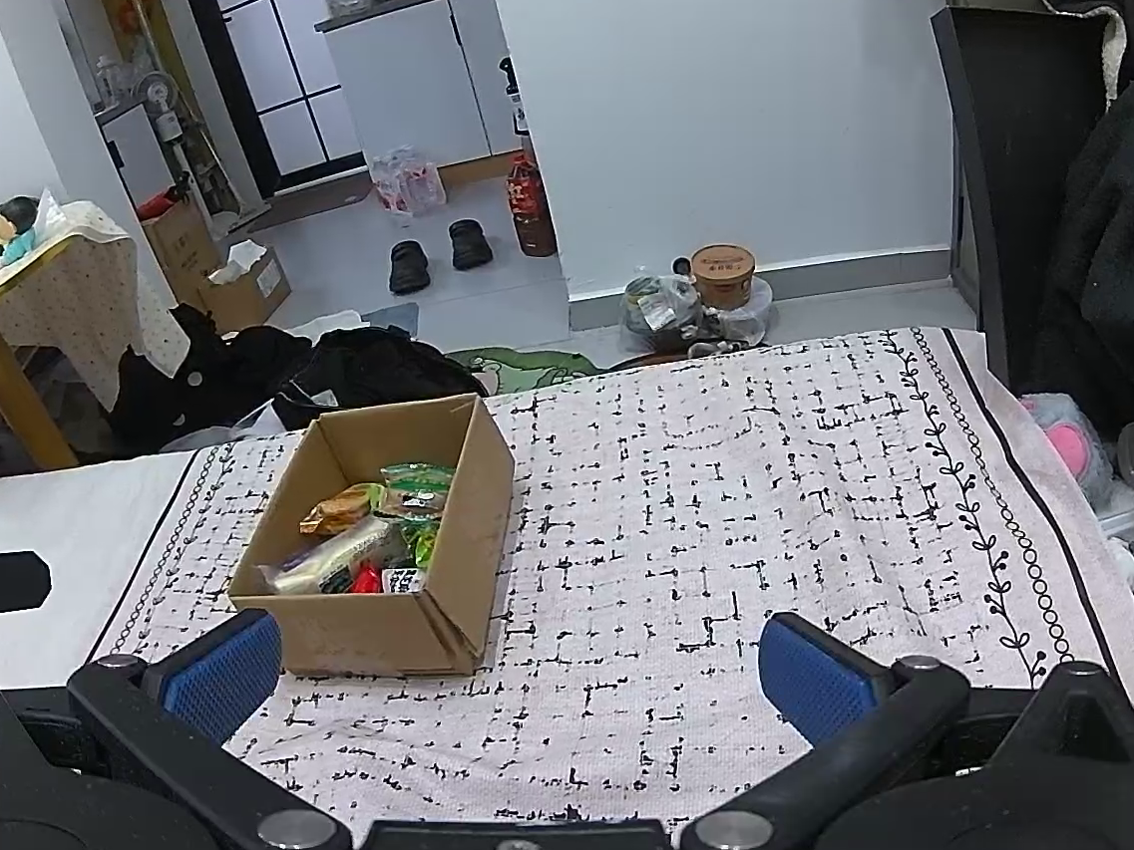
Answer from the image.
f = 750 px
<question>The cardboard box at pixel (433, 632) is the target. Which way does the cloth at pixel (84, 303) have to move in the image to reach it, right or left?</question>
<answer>right</answer>
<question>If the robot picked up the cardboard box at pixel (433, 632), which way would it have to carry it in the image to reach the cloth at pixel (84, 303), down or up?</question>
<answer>up</answer>
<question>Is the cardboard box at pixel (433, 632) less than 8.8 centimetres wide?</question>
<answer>nope</answer>
